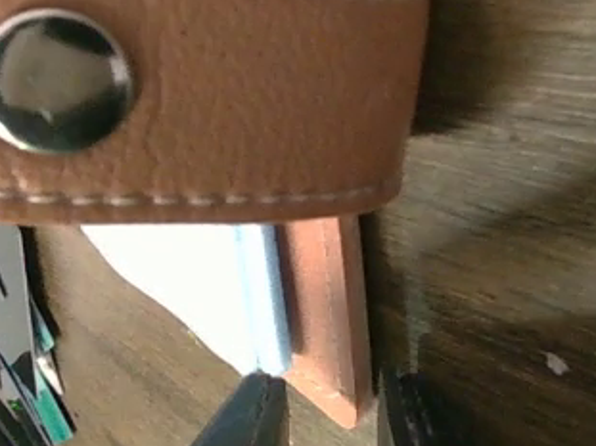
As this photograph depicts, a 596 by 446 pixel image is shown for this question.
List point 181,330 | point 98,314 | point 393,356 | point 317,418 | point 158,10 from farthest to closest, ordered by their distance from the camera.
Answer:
point 98,314
point 181,330
point 317,418
point 393,356
point 158,10

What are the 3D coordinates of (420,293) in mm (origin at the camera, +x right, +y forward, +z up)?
(14, 88, -8)

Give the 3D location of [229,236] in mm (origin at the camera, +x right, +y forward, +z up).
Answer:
(-9, 97, -2)

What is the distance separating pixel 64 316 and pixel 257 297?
0.155 metres

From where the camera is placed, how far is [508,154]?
6.8cm

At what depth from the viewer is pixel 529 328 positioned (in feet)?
0.250

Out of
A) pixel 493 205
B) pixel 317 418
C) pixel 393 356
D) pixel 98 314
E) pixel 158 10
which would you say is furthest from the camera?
pixel 98 314

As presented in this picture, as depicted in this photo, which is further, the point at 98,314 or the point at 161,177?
the point at 98,314

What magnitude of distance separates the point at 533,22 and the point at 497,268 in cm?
2.7

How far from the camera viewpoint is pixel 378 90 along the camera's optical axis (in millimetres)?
60

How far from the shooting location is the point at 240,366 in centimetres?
11.0

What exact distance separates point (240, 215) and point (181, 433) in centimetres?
14.2

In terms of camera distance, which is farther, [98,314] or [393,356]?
[98,314]

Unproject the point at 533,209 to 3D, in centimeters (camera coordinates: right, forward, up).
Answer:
(2.2, 6.9, 0.1)

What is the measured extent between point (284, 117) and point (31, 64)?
0.73 inches

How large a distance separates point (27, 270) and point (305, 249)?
182 mm

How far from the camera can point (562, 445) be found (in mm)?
80

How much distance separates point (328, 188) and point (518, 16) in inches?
0.85

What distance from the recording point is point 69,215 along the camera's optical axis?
5.2 centimetres

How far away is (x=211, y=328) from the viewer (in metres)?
0.114

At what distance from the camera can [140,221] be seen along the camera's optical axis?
54 millimetres

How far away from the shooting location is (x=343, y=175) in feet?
0.199

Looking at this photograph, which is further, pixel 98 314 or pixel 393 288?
pixel 98 314
